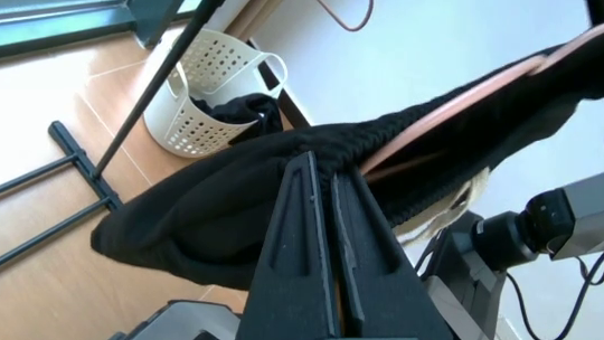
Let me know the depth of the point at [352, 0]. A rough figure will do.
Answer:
1372 mm.
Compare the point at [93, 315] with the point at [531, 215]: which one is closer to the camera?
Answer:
The point at [531, 215].
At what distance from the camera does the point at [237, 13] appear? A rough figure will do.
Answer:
1371 mm.
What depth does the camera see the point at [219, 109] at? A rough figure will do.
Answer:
1260 mm.
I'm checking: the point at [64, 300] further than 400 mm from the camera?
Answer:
Yes.
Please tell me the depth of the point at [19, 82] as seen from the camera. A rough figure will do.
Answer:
1048 mm.
